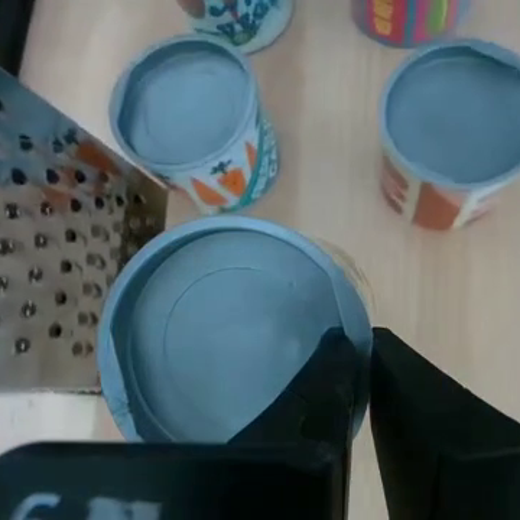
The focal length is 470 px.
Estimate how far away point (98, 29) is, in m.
0.330
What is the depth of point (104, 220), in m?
0.218
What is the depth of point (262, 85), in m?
0.261
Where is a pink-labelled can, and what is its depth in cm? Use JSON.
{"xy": [403, 22], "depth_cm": 23.4}
